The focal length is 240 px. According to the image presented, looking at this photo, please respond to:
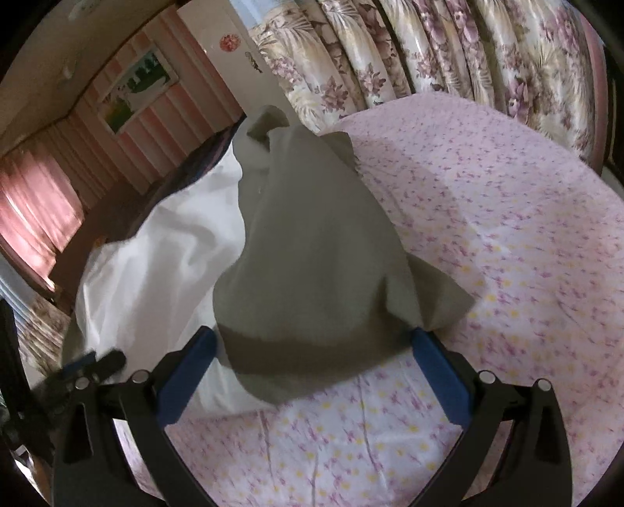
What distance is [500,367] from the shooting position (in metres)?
0.076

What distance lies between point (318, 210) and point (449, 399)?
101 mm

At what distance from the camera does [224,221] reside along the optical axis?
0.201 m

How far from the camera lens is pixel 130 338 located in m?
0.152

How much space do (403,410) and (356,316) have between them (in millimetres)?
54

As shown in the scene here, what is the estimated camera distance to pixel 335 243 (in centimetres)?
10.7

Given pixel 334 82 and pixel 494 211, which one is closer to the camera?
pixel 494 211

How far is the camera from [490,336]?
88 mm

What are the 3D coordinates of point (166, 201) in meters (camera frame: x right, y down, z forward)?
(-0.235, -0.088, 0.325)

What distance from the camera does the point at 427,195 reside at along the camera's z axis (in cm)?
16.7

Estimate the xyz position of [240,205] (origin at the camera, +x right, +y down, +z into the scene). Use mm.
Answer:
(-63, -44, 199)

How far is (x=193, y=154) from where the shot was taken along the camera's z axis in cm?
240.3

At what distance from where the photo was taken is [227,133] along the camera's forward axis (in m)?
2.135

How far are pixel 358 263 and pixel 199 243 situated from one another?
15.8 centimetres

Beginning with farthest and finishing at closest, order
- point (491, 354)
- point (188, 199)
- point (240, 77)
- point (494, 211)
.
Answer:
point (240, 77) > point (188, 199) > point (494, 211) > point (491, 354)

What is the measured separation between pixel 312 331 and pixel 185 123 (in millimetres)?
3325

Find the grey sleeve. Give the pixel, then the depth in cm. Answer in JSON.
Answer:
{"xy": [320, 250], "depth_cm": 10.7}

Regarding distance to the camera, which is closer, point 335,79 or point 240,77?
point 335,79

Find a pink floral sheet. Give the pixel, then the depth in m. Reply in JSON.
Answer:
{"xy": [507, 242], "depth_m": 0.110}
